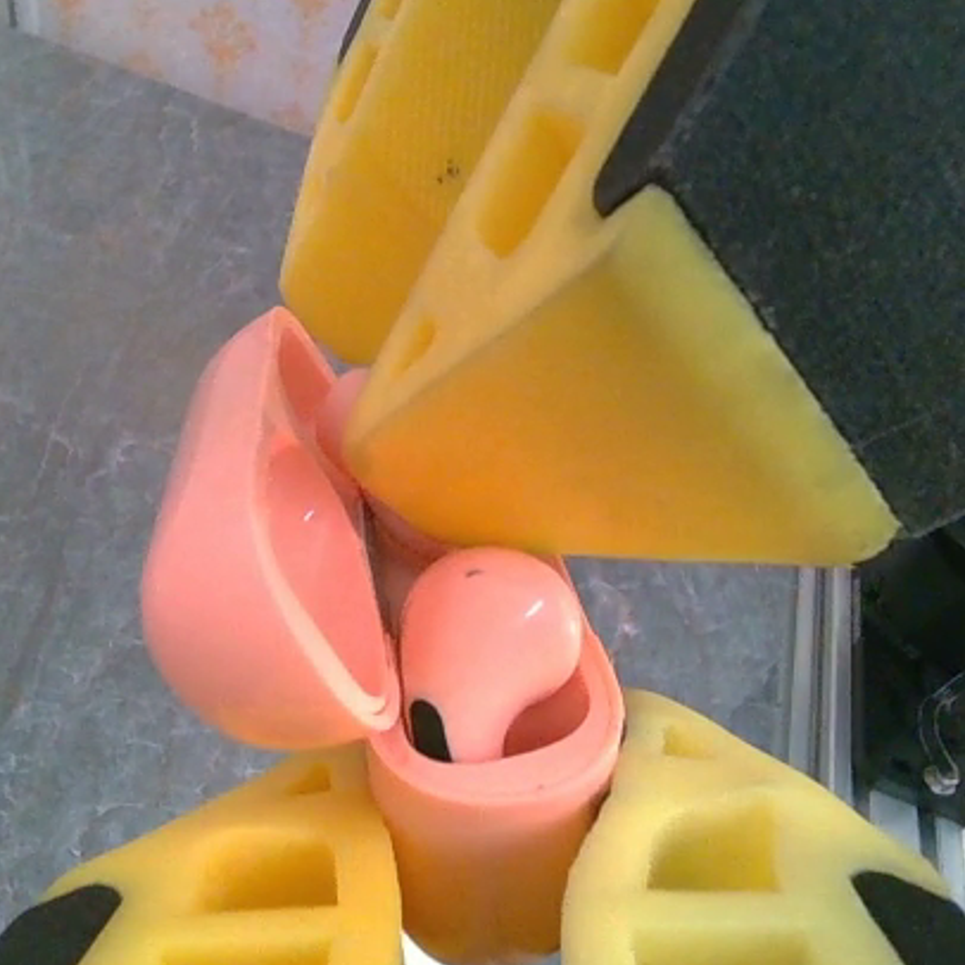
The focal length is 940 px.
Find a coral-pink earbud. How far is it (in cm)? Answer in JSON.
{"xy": [488, 654], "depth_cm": 7.4}
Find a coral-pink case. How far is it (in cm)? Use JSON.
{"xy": [481, 837], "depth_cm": 7.1}
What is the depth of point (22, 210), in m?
0.567
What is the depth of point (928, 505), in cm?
6.5
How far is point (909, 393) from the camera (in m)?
0.060
